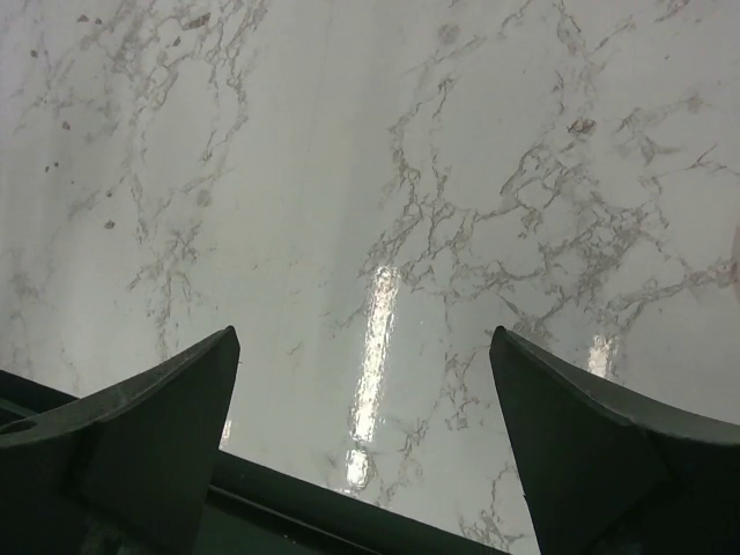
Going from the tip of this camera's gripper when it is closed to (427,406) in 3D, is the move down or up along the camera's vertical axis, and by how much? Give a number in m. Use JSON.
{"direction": "down", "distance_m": 0.052}

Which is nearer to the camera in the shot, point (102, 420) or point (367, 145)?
point (102, 420)

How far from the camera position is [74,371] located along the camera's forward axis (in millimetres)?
359

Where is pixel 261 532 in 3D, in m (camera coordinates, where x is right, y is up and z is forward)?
(-0.068, -0.163, 0.288)

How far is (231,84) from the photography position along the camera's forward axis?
1.047 feet

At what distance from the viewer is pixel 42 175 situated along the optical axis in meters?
0.387

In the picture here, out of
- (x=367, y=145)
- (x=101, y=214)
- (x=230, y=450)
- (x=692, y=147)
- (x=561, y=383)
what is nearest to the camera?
(x=561, y=383)

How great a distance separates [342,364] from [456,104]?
16.8 cm

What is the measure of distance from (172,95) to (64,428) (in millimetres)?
326

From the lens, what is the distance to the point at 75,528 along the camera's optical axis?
2.71 inches

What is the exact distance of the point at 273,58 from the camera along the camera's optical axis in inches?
12.12

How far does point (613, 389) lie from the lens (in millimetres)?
95

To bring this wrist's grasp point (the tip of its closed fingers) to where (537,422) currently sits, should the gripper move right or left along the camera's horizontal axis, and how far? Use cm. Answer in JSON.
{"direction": "right", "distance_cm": 4.4}

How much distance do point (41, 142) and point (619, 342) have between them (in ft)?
1.535

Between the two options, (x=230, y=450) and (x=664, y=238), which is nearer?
(x=664, y=238)

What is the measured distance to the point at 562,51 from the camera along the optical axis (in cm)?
24.1

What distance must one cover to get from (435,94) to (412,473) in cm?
22.1

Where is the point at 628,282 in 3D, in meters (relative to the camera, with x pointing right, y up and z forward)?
(0.130, -0.002, 0.224)

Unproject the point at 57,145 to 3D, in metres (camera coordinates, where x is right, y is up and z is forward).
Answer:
(-0.266, 0.114, 0.382)

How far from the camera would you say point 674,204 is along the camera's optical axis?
0.718ft

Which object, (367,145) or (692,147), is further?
(367,145)

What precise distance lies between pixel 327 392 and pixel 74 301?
0.772 feet

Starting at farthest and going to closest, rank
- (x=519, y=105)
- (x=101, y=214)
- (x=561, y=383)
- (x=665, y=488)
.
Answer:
(x=101, y=214)
(x=519, y=105)
(x=561, y=383)
(x=665, y=488)

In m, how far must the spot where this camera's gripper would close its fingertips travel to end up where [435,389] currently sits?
0.121

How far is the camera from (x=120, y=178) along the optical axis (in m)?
0.353

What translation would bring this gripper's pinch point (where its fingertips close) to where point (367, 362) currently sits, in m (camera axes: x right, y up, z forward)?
(0.001, -0.029, 0.122)

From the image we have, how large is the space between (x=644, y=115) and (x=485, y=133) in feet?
0.259
